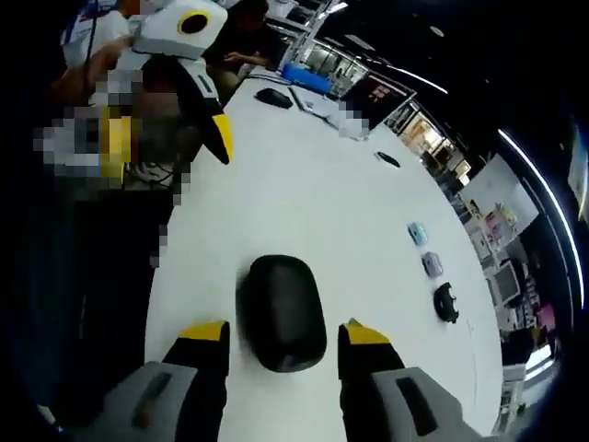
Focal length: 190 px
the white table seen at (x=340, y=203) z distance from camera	27.3 cm
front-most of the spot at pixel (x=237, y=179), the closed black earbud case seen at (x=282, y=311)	the closed black earbud case seen at (x=282, y=311)
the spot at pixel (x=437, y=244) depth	37.5 cm
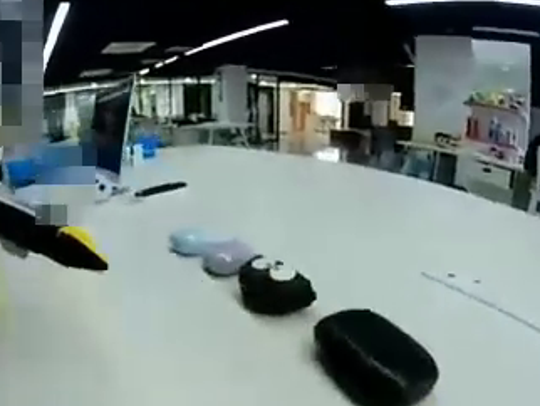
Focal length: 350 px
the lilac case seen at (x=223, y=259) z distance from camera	34.4 cm
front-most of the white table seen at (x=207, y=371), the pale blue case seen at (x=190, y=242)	the white table
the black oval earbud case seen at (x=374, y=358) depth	18.8 cm
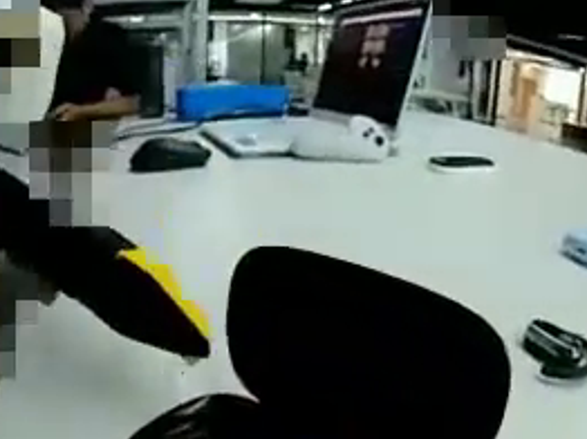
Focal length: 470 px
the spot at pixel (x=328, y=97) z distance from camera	91.6 cm
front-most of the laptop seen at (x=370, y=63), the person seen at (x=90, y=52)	the laptop
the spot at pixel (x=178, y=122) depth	113.8 cm
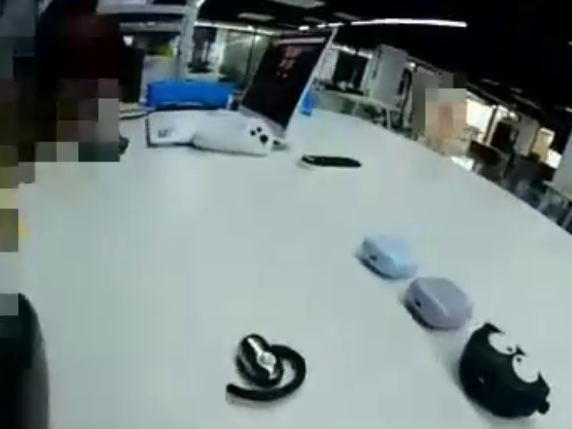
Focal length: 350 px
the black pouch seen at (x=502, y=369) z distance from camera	17.1 cm
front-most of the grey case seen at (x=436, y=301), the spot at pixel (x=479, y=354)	the spot at pixel (x=479, y=354)
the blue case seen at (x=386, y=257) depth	29.6 cm
